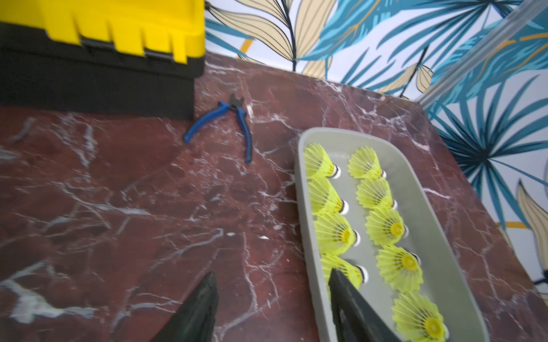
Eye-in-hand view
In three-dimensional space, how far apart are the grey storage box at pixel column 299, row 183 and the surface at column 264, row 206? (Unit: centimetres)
approx. 6.7cm
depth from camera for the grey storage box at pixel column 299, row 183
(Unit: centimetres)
approx. 30.9cm
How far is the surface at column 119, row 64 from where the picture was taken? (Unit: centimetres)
approx. 22.3cm
